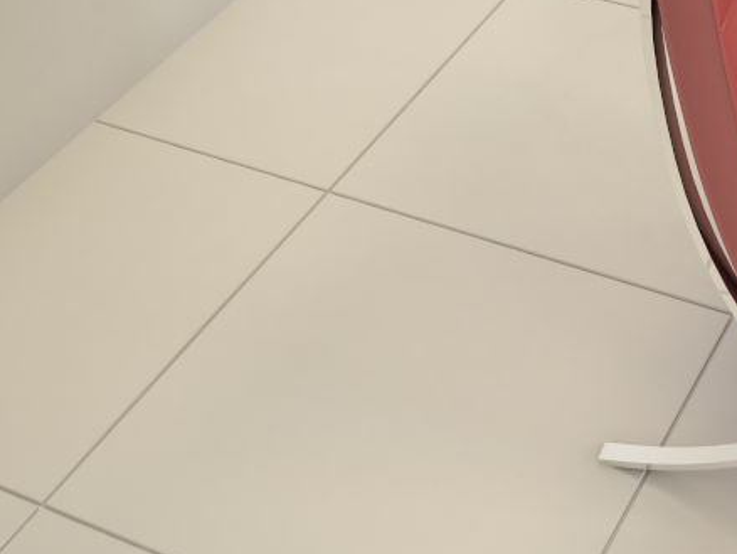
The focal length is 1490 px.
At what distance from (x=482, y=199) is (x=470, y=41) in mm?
456

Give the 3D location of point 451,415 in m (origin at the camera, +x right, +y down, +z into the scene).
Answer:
(0.12, 0.19, 2.06)

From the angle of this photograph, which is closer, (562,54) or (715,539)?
(715,539)

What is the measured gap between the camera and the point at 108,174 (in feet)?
8.32

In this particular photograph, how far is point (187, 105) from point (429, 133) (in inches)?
17.4

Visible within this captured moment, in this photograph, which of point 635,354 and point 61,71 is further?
point 61,71

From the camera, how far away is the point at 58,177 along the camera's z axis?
2.54 meters

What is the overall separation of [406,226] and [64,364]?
549 millimetres

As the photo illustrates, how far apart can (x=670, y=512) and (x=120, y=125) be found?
1.24 m

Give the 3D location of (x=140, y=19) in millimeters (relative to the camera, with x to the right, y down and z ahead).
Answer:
(-397, -454, 2677)

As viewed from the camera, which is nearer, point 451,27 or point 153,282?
point 153,282

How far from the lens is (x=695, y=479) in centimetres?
192

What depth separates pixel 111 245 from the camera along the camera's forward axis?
2.40m

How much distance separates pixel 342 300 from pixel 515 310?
0.86 feet

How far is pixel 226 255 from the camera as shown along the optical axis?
7.73ft

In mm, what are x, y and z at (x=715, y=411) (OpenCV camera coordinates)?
(474, 185, 2005)

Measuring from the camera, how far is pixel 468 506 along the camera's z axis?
1.94 metres

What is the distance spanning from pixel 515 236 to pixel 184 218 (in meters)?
0.53

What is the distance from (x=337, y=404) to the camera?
2097mm

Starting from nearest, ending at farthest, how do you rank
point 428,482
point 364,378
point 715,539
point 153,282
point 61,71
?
point 715,539 < point 428,482 < point 364,378 < point 153,282 < point 61,71

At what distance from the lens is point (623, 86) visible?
2572 mm

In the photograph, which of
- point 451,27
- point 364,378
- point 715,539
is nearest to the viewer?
point 715,539

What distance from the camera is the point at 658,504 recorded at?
6.25 feet
